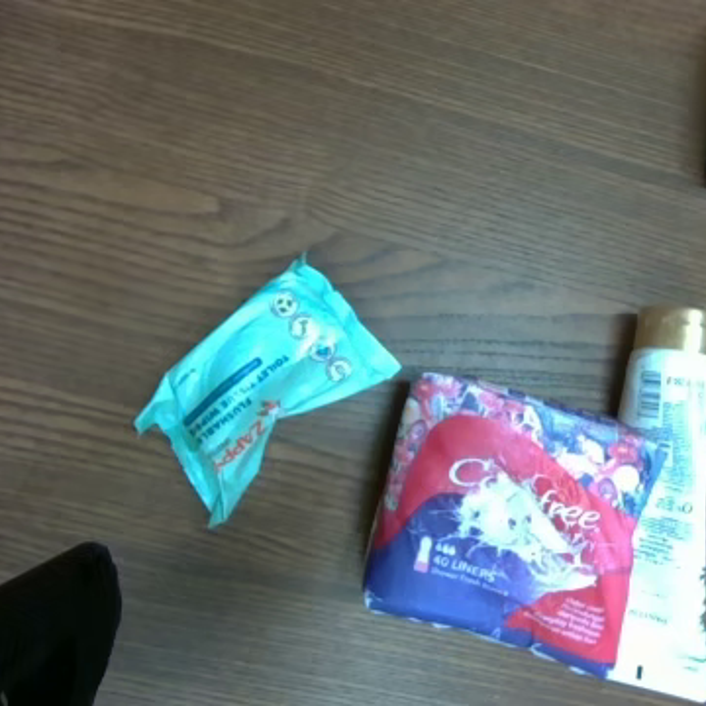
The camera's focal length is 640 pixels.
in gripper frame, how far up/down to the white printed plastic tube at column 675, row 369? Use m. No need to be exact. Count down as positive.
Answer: 0.08
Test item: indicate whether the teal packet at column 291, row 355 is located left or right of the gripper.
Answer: left
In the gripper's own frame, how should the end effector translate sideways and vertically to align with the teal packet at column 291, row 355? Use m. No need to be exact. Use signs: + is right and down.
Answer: (-0.08, 0.07)
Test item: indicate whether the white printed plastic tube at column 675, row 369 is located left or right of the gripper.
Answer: right
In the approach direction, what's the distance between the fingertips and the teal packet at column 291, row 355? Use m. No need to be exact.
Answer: 0.23
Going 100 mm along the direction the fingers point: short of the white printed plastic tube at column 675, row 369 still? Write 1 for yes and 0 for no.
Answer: 1
